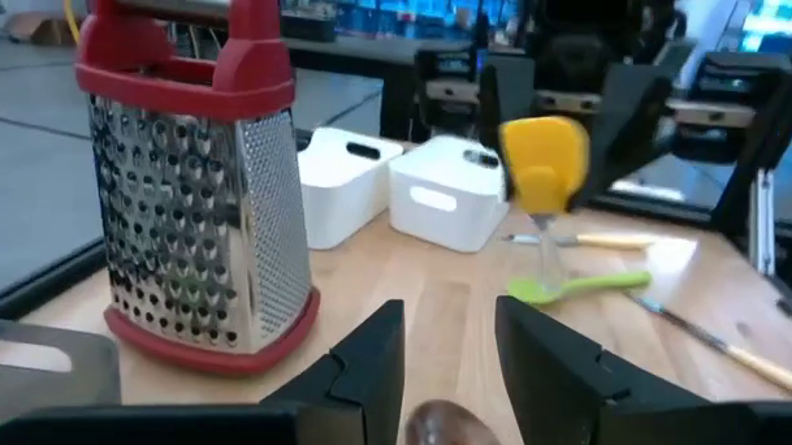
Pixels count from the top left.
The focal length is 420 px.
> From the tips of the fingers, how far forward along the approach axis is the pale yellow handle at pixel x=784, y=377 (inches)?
8.2 inches
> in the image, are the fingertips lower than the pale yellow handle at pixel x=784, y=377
no
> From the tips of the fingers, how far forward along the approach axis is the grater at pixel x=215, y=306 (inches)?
5.7 inches
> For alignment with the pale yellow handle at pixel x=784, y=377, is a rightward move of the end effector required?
yes
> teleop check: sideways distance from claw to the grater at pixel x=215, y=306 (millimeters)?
left 136 millimeters
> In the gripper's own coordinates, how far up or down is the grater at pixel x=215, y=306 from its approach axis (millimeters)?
down 79 millimeters
